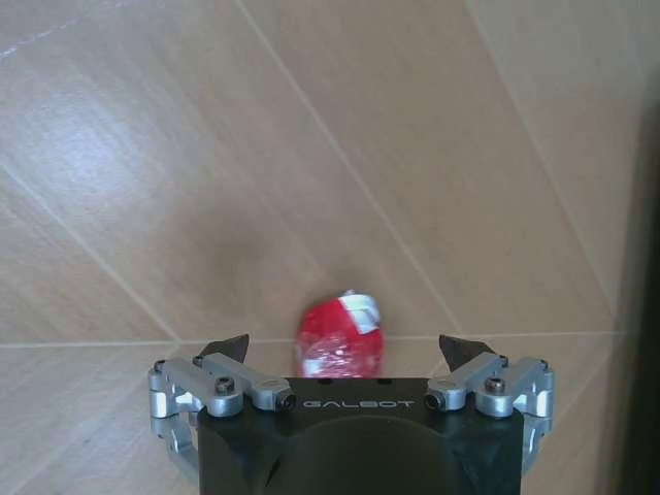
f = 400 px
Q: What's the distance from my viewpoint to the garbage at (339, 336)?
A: 23.2 cm
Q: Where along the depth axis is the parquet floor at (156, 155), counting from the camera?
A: 21.3 cm
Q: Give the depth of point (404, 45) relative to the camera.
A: 26.3 cm
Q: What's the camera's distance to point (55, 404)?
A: 20.6 cm
